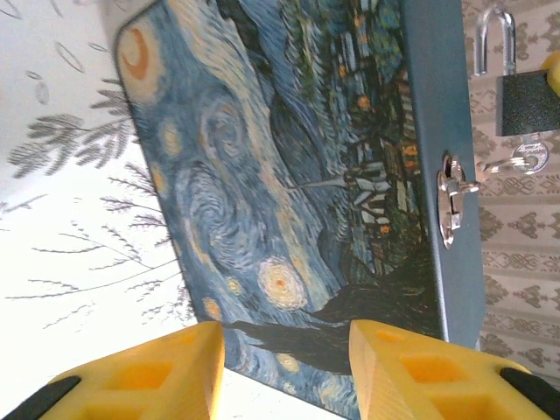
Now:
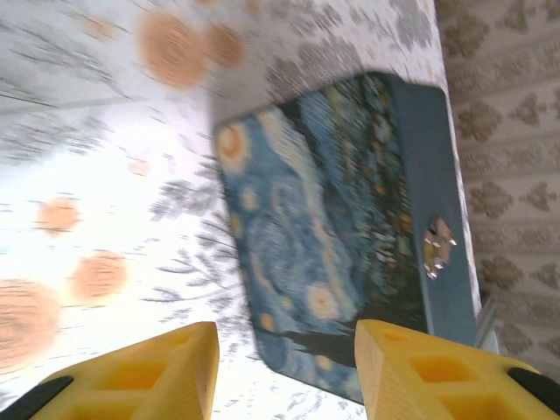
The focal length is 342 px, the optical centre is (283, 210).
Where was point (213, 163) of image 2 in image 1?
[117, 89]
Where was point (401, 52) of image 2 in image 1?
out of view
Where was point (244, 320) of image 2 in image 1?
[182, 307]
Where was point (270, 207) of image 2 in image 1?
[200, 150]
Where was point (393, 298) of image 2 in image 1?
[385, 279]
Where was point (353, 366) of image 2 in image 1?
[326, 368]
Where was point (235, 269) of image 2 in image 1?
[164, 241]
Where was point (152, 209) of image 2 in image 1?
[14, 159]
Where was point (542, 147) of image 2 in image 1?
hidden
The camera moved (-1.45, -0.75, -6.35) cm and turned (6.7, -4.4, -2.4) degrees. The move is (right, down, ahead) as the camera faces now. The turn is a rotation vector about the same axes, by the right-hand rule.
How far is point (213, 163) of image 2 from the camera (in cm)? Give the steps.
Match in image 1: (117, 89)
Lens distortion: small
Without the rotation = (117, 89) rotated by (-6.7, 4.4, 2.4) degrees = (157, 130)
Disparity in x = 157 − 213 = -56 px
Pixels from centre = 157 − 283 = -126 px
Depth = (focal length × move right − pixels from centre × move ahead) / disparity = (342 × (-1.45) − (-126) × (-6.35)) / (-56) = (-495.9 − 800.1) / (-56) = -1296 / (-56) = 23.1 cm
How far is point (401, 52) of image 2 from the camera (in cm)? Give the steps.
Match in image 1: out of view, so can't triangulate
Estimated depth ≈ 43.5 cm
